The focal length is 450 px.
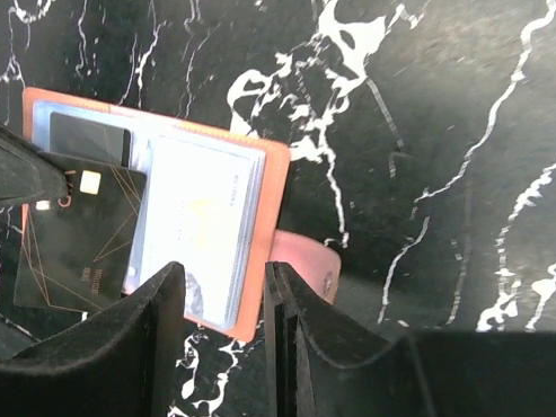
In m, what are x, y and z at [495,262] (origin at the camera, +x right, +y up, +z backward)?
(0.088, -0.022, -0.184)

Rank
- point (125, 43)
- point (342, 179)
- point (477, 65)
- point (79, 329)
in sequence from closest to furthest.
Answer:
point (79, 329)
point (477, 65)
point (342, 179)
point (125, 43)

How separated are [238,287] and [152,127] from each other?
89mm

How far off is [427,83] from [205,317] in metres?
0.149

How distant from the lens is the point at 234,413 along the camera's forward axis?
0.246m

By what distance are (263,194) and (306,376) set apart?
0.466 feet

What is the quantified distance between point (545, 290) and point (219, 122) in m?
0.155

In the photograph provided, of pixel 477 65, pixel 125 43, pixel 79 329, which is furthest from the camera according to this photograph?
pixel 125 43

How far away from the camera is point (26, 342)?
0.980ft

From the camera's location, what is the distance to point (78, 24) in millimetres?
226

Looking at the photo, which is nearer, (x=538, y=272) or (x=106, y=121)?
(x=538, y=272)

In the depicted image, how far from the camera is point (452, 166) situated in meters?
0.182

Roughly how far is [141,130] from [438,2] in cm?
14.1

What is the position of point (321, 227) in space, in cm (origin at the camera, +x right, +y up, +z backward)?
(2.0, -0.9, -20.5)

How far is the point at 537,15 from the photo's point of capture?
162mm

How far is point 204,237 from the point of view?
21.7 cm

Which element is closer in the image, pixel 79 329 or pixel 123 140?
pixel 79 329

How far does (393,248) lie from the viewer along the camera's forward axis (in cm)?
19.7

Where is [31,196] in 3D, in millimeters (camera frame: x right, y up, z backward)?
(-117, 6, -202)

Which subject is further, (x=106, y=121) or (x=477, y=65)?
(x=106, y=121)

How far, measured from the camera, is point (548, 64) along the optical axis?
6.47 inches

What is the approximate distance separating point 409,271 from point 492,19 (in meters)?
0.102

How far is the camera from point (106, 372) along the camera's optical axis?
63 millimetres
